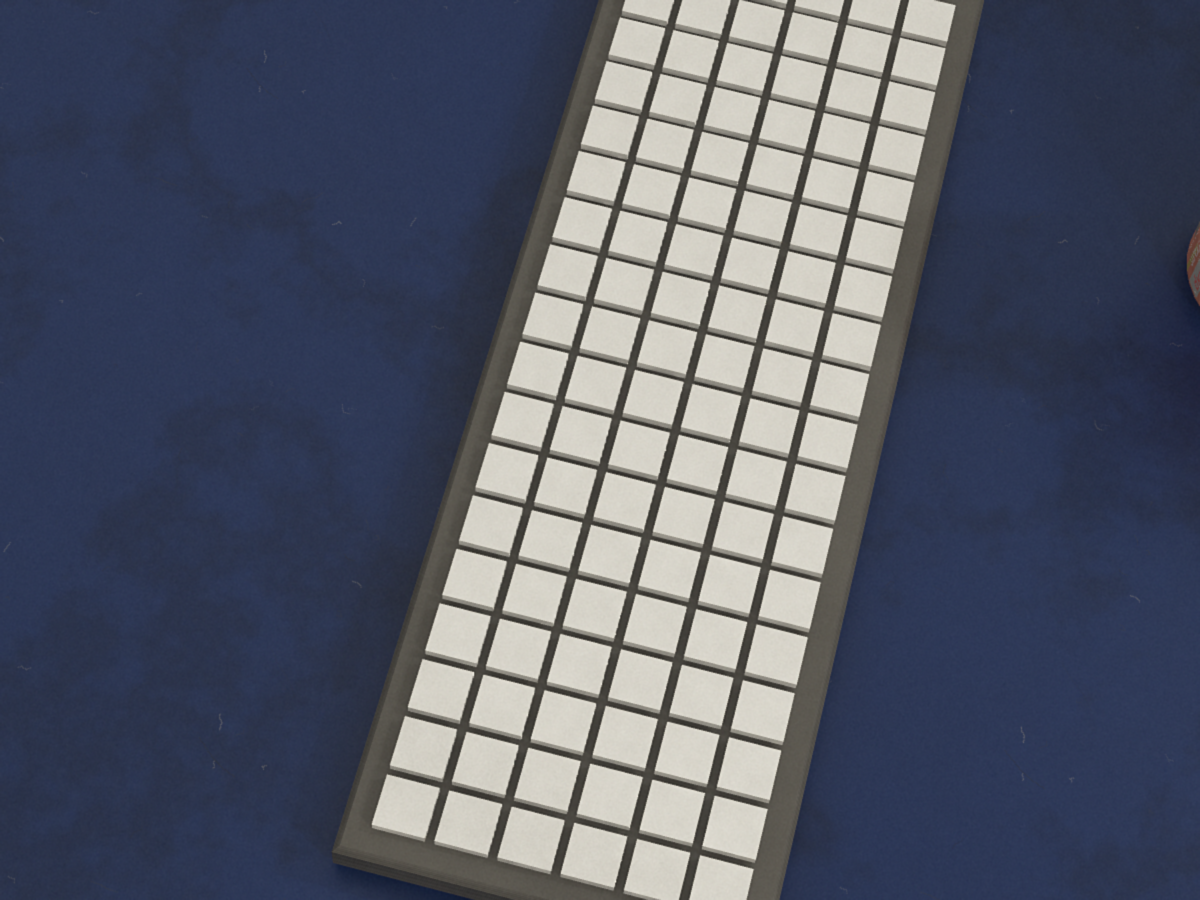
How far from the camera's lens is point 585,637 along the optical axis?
2.612 feet

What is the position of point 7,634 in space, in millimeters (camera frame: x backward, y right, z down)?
(-802, -182, 57)

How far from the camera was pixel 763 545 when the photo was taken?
0.810 m

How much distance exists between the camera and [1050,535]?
0.836 m

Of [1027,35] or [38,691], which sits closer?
[38,691]

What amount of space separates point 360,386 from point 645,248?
0.104m

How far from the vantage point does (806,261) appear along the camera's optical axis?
858 millimetres

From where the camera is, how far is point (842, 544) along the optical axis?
0.815 metres

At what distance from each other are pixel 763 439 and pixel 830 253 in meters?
0.074

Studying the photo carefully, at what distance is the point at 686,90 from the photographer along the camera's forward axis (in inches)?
34.90

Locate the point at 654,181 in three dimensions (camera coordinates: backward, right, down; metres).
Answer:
(-0.869, 0.018, -0.089)

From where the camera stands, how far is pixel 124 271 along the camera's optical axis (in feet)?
2.829

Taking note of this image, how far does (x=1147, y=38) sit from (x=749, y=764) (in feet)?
1.051

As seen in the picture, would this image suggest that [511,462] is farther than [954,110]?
No

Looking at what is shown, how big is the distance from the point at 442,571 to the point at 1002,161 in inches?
9.89

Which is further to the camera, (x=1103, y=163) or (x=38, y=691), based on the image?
(x=1103, y=163)

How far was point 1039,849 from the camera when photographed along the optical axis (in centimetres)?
78.8

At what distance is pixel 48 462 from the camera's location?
2.720ft

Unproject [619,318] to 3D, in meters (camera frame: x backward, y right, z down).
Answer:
(-0.845, 0.006, -0.042)

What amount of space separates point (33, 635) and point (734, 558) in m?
0.217

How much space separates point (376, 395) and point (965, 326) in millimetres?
197
